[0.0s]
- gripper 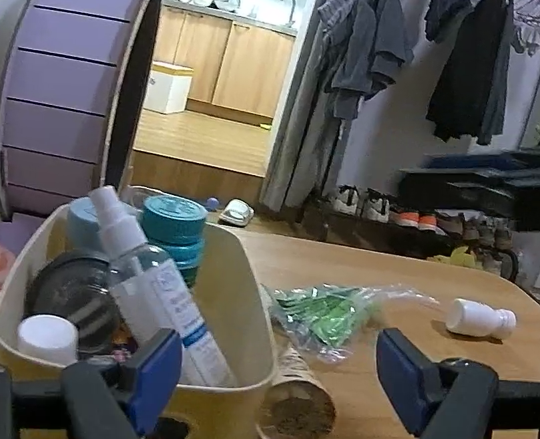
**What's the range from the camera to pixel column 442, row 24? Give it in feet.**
6 feet

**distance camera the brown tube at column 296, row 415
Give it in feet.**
1 foot

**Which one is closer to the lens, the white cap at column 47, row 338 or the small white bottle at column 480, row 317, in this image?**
The white cap

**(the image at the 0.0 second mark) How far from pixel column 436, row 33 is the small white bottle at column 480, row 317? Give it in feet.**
6 feet

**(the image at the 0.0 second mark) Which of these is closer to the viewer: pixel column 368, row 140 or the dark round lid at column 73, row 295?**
The dark round lid at column 73, row 295

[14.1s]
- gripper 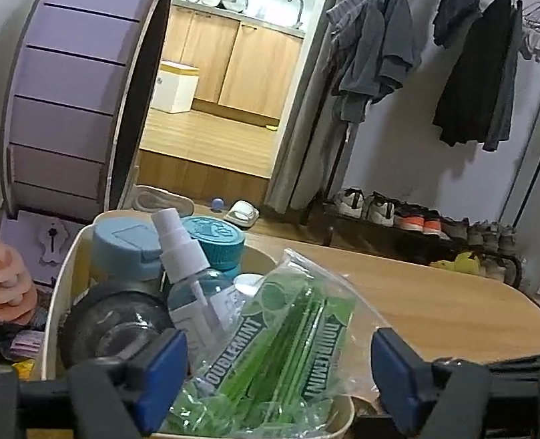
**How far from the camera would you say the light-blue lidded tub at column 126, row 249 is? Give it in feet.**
1 foot

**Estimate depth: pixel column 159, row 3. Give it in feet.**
5 feet

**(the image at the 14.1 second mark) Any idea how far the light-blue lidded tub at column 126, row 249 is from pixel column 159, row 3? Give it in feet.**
5 feet

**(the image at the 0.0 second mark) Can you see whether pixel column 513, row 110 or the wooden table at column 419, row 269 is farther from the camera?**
Pixel column 513, row 110

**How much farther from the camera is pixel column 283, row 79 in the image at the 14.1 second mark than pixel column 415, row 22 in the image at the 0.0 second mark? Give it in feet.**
5 feet

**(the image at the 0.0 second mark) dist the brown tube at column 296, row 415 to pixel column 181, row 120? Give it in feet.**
10 feet

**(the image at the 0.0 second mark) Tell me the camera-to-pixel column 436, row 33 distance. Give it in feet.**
6 feet

